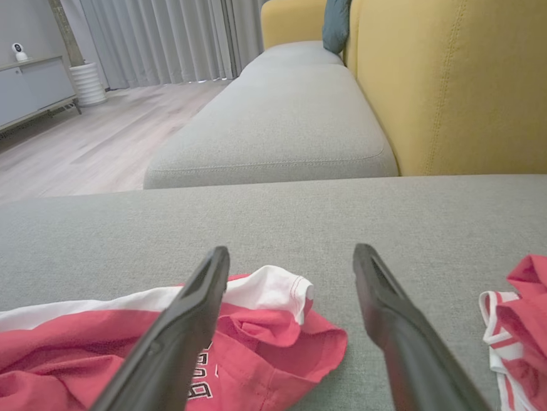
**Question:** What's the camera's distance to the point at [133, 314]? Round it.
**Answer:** 9 inches.

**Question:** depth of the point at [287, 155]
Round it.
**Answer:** 25 inches.

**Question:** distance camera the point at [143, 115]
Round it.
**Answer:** 103 inches.

